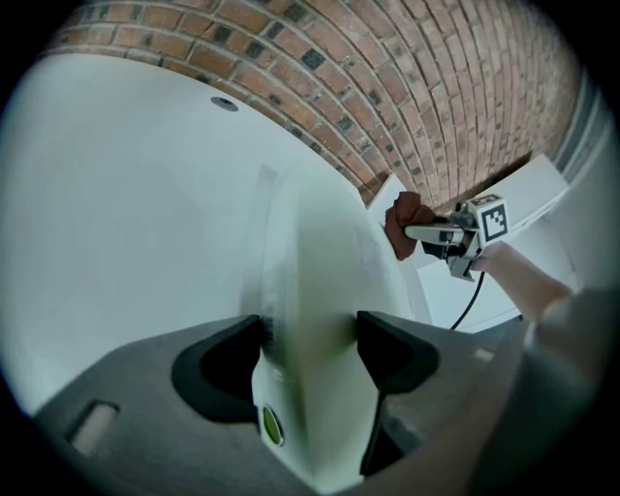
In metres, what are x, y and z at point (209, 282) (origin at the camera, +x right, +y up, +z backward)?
(-0.074, -0.028, -0.094)

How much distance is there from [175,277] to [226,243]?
4.8cm

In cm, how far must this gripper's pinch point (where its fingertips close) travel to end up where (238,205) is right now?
12.8

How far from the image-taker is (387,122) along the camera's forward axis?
32.6 centimetres

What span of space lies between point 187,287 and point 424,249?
0.387 meters

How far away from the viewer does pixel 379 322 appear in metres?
0.064

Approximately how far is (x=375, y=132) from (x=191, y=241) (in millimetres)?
516

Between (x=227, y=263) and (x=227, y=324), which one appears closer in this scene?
(x=227, y=324)

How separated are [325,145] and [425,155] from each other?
39.8cm

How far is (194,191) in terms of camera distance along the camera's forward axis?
110 millimetres

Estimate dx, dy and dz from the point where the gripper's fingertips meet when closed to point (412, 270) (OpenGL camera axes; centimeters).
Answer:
(59.4, -10.0, -64.2)

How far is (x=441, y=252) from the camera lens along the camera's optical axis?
9.84 inches

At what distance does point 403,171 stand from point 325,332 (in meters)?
0.659

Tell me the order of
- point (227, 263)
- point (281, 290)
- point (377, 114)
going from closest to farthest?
point (281, 290) < point (227, 263) < point (377, 114)

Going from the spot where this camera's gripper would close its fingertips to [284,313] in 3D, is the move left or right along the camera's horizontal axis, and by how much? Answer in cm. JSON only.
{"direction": "left", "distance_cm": 2.1}

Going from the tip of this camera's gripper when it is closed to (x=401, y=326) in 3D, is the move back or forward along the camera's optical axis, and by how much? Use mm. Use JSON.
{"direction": "back", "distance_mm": 56}

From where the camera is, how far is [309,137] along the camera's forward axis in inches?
14.33

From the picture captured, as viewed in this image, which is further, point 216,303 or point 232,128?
point 232,128

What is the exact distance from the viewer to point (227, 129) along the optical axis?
17.1 centimetres

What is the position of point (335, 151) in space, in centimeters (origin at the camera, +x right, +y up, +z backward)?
(8.2, 29.5, -41.4)

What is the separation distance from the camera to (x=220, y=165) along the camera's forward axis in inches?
5.58

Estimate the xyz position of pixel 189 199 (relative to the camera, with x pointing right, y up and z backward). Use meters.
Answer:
(-0.106, 0.040, -0.104)

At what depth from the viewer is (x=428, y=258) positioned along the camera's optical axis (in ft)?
2.305

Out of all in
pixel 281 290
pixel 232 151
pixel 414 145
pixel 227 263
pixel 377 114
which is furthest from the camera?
pixel 414 145

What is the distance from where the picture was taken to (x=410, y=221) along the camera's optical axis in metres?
0.232

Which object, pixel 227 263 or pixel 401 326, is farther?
pixel 227 263
